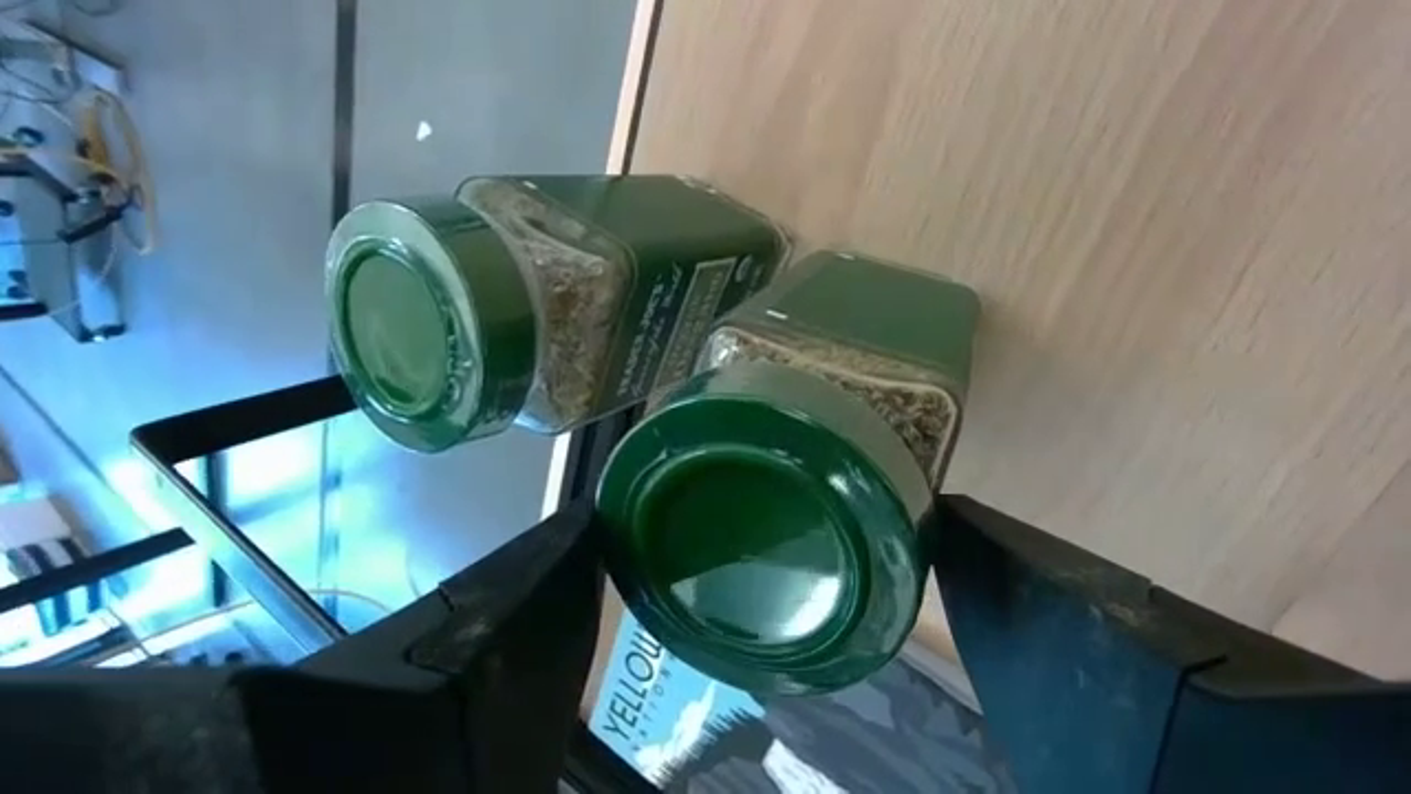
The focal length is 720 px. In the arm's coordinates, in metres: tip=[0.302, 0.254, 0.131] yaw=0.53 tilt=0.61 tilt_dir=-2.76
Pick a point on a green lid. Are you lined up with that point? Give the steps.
Green lid: at (759, 541)
Spot straight below the gripper: (776, 527)
Error right in the picture ≈ 0.006 m (measured in the arm's xy plane; from this camera angle, the point appears left of the landing spot)
Error up in the picture ≈ 0.007 m
Picture right, in the arm's axes = (cos(yaw), sin(yaw)) = (cos(0.53), sin(0.53)) = (0.863, 0.506)
Picture up, in the arm's axes = (-sin(yaw), cos(yaw)) = (-0.506, 0.863)
Move = error right × picture right + error up × picture up = 0.006 × (0.863, 0.506) + 0.007 × (-0.506, 0.863) = (0.002, 0.009) m
Target = tip + move = (0.302, 0.254) + (0.002, 0.009) = (0.304, 0.263) m
Length of the move = √(0.002² + 0.009²) = 0.009 m
Lined up (within 0.02 m)? 0.009 < 0.02, so yes
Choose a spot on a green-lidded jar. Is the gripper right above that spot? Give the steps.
Green-lidded jar: at (785, 506)
Spot straight below the gripper: (776, 527)
Error right in the picture ≈ 0.010 m
Error up in the picture ≈ 0.013 m
Picture right, in the arm's axes = (cos(yaw), sin(yaw)) = (cos(0.53), sin(0.53)) = (0.863, 0.506)
Picture up, in the arm's axes = (-sin(yaw), cos(yaw)) = (-0.506, 0.863)
Move = error right × picture right + error up × picture up = 0.010 × (0.863, 0.506) + 0.013 × (-0.506, 0.863) = (0.002, 0.016) m
Target = tip + move = (0.302, 0.254) + (0.002, 0.016) = (0.304, 0.270) m
Length of the move = √(0.002² + 0.016²) = 0.016 m
Lined up (within 0.02 m)? 0.016 < 0.02, so yes
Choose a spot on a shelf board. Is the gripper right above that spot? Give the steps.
Shelf board: at (1103, 263)
Spot straight below the gripper: (776, 527)
Error right in the picture ≈ 0.029 m
Error up in the picture ≈ 0.036 m
Picture right, in the arm's axes = (cos(yaw), sin(yaw)) = (cos(0.53), sin(0.53)) = (0.863, 0.506)
Picture up, in the arm's axes = (-sin(yaw), cos(yaw)) = (-0.506, 0.863)
Move = error right × picture right + error up × picture up = 0.029 × (0.863, 0.506) + 0.036 × (-0.506, 0.863) = (0.007, 0.046) m
Target = tip + move = (0.302, 0.254) + (0.007, 0.046) = (0.309, 0.300) m
Length of the move = √(0.007² + 0.046²) = 0.047 m
Lined up (within 0.02 m)? 0.047 ≥ 0.02, so no
